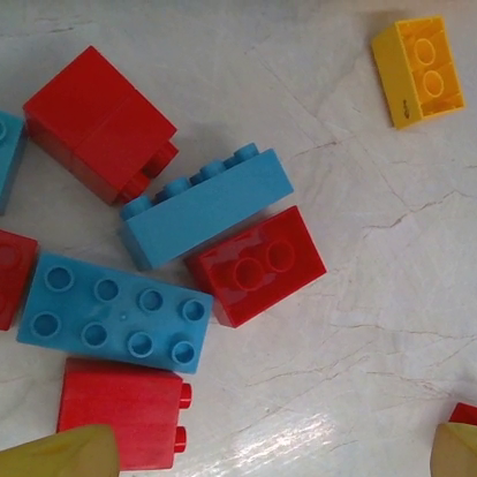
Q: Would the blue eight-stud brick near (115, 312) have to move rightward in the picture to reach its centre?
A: Yes
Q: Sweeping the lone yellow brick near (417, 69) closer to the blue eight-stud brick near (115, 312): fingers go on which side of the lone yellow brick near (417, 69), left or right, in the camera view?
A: Right
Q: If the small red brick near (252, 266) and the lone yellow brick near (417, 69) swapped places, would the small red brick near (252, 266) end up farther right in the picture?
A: Yes
